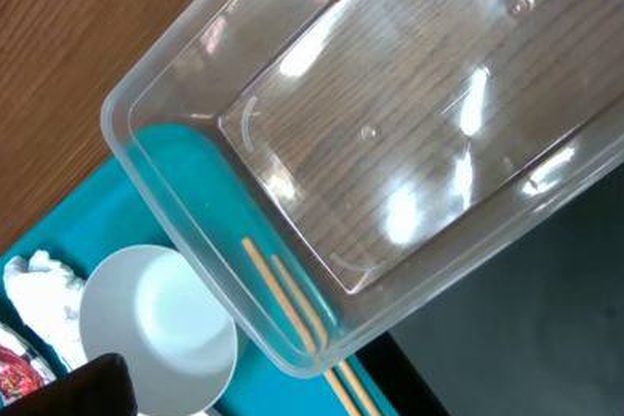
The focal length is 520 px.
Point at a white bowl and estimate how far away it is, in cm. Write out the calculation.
Pixel: (156, 319)
Edge pixels: (101, 264), (212, 403)
Apparent size = sqrt((212 - 101)**2 + (403 - 264)**2) = 178 px
Real size ~ 12.1 cm
Depth = focal length * real size / apparent size = 520 * 12.1 / 178 = 35.3 cm
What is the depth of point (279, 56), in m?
0.346
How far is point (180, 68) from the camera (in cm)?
28.3
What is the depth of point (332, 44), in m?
0.340
